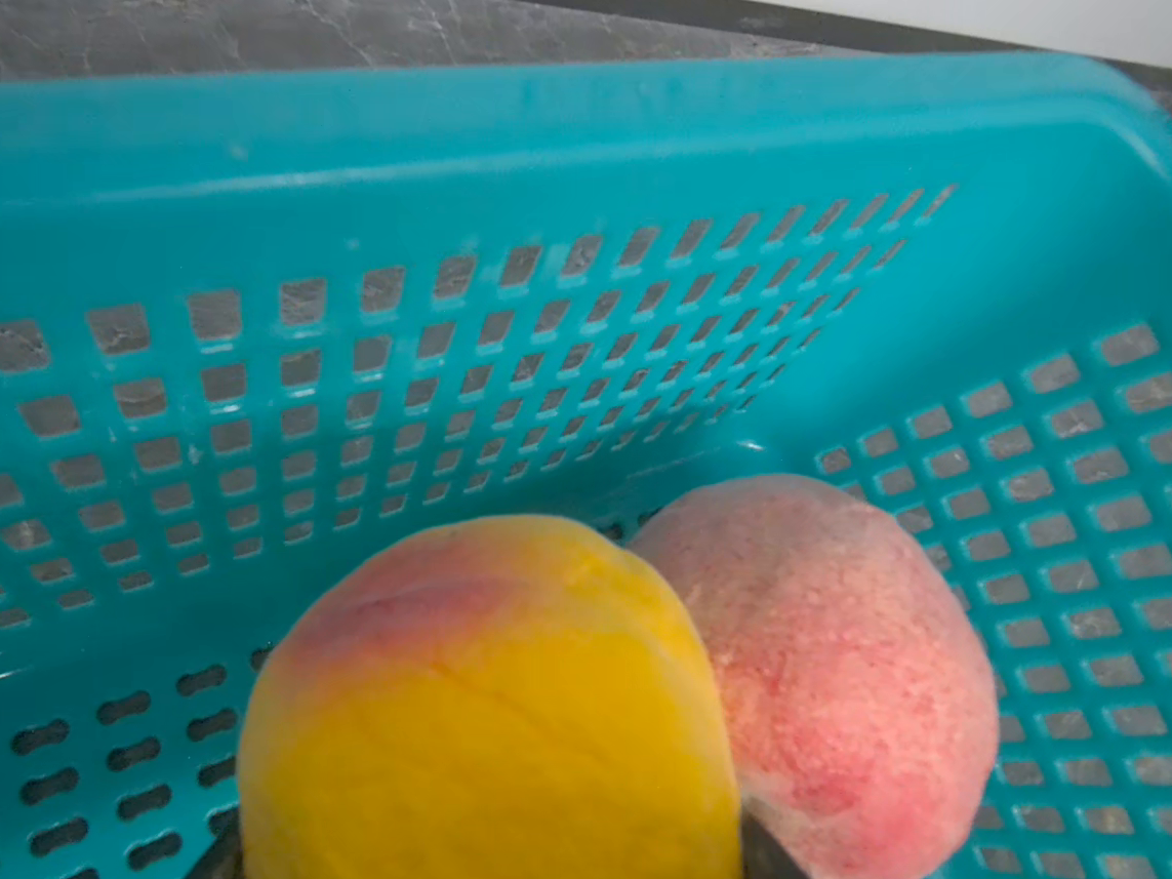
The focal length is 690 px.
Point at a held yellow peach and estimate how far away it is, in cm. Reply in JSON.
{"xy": [489, 741], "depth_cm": 7.4}
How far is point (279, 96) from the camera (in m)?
0.074
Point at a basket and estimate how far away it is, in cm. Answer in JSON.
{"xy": [469, 123], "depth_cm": 8.2}
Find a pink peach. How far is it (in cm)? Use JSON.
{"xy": [863, 689], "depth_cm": 11.8}
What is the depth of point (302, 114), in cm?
7.5
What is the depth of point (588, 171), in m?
0.089
